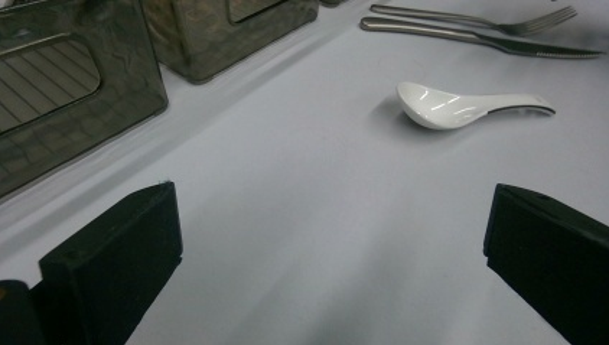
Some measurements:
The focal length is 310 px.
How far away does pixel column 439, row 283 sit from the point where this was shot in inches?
Approx. 6 inches.
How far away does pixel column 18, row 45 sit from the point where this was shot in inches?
Approx. 5 inches.
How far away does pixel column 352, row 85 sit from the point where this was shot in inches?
Approx. 9 inches.
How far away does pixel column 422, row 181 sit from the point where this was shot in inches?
Approx. 7 inches.
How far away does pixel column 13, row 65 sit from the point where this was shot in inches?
Approx. 8 inches.
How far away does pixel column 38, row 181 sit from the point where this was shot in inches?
Approx. 6 inches.
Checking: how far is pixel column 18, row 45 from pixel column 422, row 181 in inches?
Approx. 8 inches.
